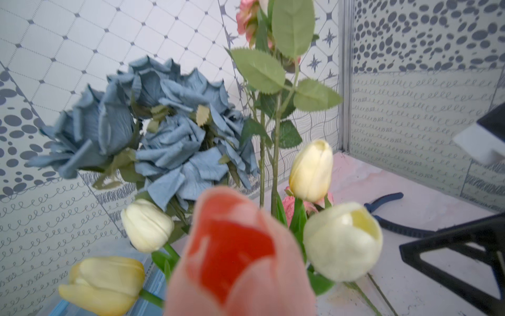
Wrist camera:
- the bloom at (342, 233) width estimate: 0.04 meters.
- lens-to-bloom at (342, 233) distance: 0.09 meters.
